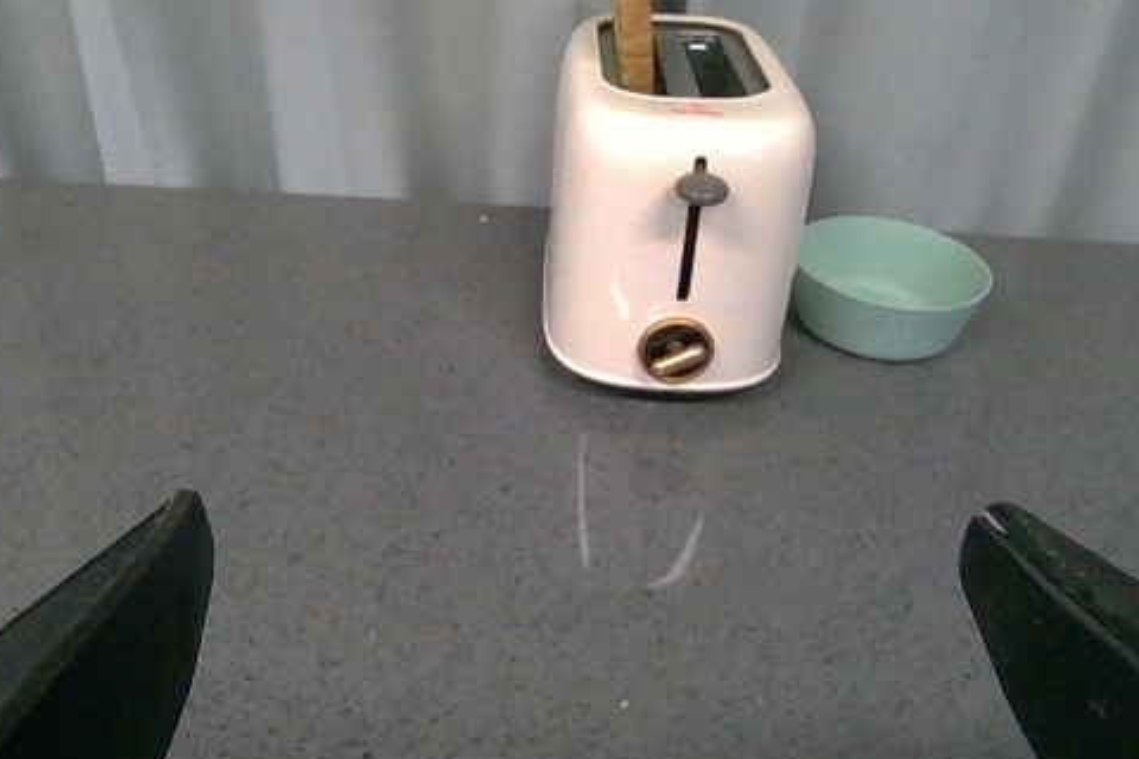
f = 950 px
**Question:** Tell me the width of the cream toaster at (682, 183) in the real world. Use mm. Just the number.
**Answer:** 127

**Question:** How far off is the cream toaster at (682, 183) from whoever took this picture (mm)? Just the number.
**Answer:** 432

